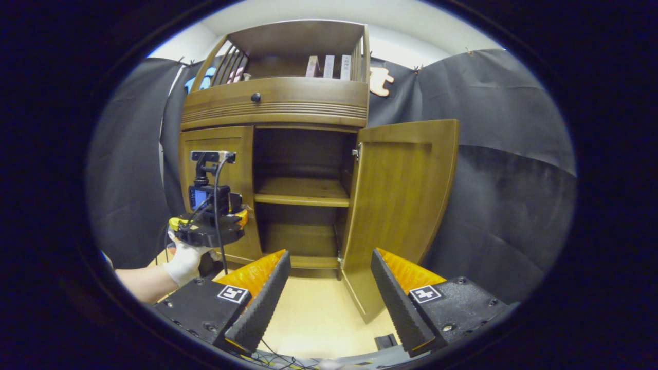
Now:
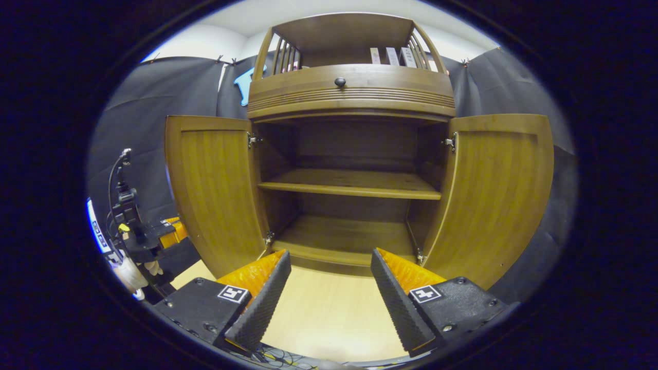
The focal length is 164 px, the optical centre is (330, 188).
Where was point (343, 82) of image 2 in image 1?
[259, 97]
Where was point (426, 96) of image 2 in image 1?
[337, 108]
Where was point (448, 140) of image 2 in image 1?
[354, 150]
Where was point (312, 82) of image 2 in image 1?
[235, 97]
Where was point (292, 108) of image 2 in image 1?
[215, 122]
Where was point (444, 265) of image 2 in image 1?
[357, 268]
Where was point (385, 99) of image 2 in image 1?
[294, 113]
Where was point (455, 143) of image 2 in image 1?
[359, 153]
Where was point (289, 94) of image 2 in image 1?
[214, 108]
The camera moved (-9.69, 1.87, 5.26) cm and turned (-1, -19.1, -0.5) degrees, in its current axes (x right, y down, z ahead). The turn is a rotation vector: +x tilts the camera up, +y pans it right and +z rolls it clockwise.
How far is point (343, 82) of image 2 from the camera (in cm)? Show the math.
In image 1: (259, 97)
Lens distortion: too large to triangulate
Estimated depth ≈ 33.3 cm
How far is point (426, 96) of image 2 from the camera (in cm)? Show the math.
In image 1: (337, 108)
Lens distortion: too large to triangulate
Estimated depth ≈ 29.9 cm
